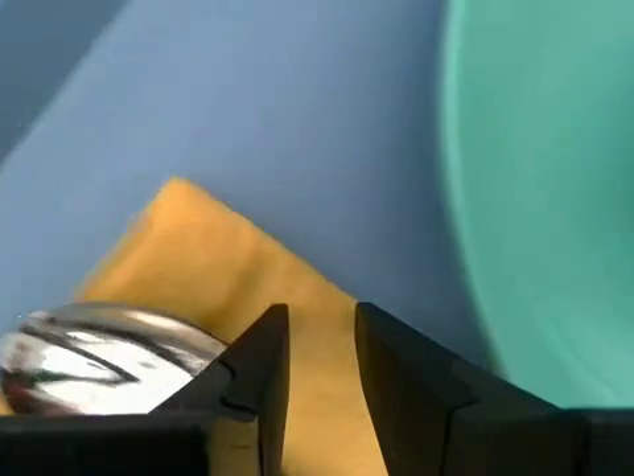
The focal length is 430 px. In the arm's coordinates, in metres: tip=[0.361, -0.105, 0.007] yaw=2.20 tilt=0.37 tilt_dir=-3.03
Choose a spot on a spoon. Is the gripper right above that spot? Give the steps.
Spoon: pixel (103, 351)
Where the gripper would land: (312, 313)
Offset right in the image ≈ -0.051 m
Offset up in the image ≈ -0.006 m
Image right, in the arm's axes = (cos(yaw), sin(yaw)) = (cos(2.20), sin(2.20)) = (-0.589, 0.808)
Image up, in the arm's axes = (-sin(yaw), cos(yaw)) = (-0.808, -0.589)
Move = offset right · image right + offset up · image up = -0.051 · (-0.589, 0.808) + (-0.006) · (-0.808, -0.589) = (0.035, -0.038) m
New position = tip + move = (0.361, -0.105) + (0.035, -0.038) = (0.396, -0.143) m
Length of the move = √(0.035² + (-0.038)²) = 0.052 m
Lined up (within 0.02 m)? 0.052 ≥ 0.02, so no
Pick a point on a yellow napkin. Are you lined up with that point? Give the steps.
Yellow napkin: pixel (209, 270)
Where the gripper would land: (312, 313)
Offset right in the image ≈ -0.027 m
Offset up in the image ≈ 0.012 m
Image right, in the arm's axes = (cos(yaw), sin(yaw)) = (cos(2.20), sin(2.20)) = (-0.589, 0.808)
Image up, in the arm's axes = (-sin(yaw), cos(yaw)) = (-0.808, -0.589)
Move = offset right · image right + offset up · image up = -0.027 · (-0.589, 0.808) + 0.012 · (-0.808, -0.589) = (0.006, -0.029) m
New position = tip + move = (0.361, -0.105) + (0.006, -0.029) = (0.367, -0.134) m
Length of the move = √(0.006² + (-0.029)²) = 0.030 m
Lined up (within 0.02 m)? 0.030 ≥ 0.02, so no
